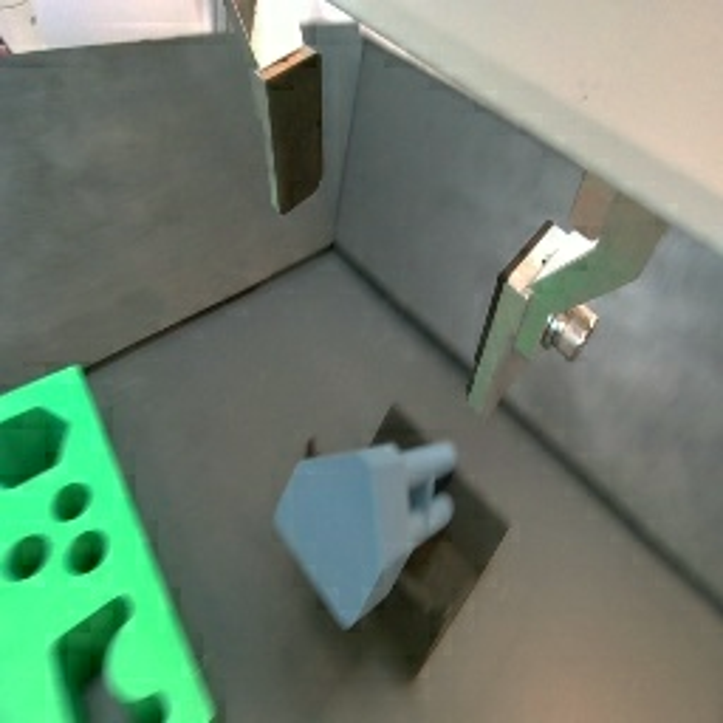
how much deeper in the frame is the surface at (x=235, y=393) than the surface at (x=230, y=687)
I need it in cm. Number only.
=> 13.7
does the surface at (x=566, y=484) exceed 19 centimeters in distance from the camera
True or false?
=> True.
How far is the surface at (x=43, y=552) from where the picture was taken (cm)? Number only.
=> 27.0
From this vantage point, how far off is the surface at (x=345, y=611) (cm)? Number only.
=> 22.3
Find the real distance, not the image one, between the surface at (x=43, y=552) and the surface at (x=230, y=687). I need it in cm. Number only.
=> 13.1
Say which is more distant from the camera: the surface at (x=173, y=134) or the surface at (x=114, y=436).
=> surface at (x=173, y=134)
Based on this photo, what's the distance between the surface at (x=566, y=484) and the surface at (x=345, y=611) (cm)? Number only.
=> 27.7
